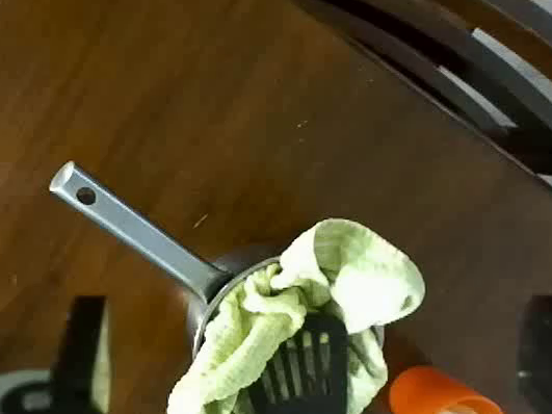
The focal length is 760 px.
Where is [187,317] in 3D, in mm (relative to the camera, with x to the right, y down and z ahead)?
(-75, 94, 637)

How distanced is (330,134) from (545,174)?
0.273m

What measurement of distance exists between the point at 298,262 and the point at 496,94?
0.342m

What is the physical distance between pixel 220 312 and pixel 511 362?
350 mm

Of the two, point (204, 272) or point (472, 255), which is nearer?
point (204, 272)

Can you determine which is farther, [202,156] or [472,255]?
[472,255]

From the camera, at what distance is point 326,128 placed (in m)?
0.638

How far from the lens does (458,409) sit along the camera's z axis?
2.021 feet

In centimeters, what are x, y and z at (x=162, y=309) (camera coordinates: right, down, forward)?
(-9.5, 8.6, 62.9)

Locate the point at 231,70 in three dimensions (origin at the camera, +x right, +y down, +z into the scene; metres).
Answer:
(-0.036, -0.106, 0.600)

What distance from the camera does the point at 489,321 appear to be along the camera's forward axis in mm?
739

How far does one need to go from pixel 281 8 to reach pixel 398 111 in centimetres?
13.4

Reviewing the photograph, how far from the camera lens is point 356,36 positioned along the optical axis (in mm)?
654

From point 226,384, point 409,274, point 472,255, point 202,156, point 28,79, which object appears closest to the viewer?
point 226,384

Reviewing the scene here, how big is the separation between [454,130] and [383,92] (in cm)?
7.6

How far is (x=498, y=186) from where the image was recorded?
0.706 meters

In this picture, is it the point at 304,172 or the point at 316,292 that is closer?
the point at 316,292

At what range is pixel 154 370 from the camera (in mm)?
640

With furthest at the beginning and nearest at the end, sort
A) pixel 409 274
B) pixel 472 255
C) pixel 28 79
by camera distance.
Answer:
pixel 472 255 → pixel 28 79 → pixel 409 274

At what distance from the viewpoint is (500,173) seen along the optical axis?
70.4 cm

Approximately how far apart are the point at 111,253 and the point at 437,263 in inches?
11.52

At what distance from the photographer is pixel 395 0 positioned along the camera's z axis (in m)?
0.681

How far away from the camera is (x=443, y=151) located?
679 mm
